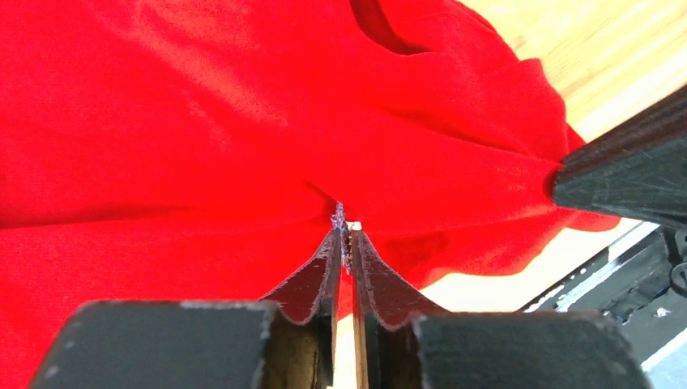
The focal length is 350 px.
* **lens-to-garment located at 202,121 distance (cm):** 17.9
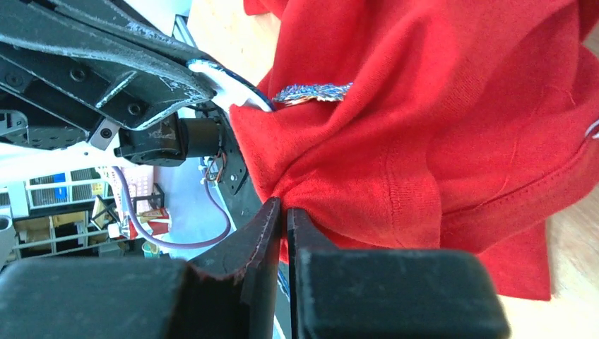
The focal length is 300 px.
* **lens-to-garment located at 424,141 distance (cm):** 14.3
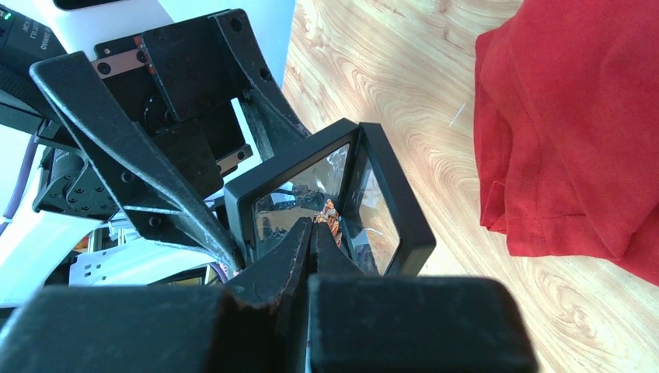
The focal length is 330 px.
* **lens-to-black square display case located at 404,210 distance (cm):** 12.2
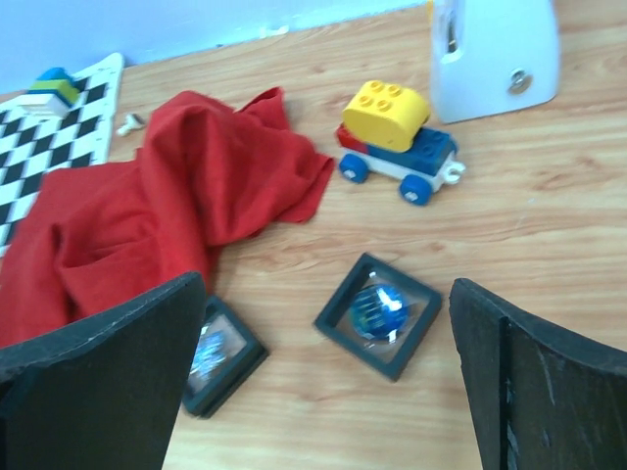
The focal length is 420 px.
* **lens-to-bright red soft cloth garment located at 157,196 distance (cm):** 35.4
